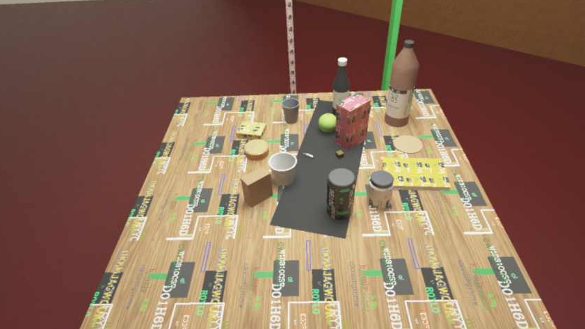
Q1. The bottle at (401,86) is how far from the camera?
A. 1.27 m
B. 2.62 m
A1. A

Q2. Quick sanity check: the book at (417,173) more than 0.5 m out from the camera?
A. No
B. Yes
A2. B

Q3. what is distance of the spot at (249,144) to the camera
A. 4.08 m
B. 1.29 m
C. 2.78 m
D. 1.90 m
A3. B

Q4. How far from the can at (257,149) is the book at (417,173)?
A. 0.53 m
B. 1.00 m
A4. A

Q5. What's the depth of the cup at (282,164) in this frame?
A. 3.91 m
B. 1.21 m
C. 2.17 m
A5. B

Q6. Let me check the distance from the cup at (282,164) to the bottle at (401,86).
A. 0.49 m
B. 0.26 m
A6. A

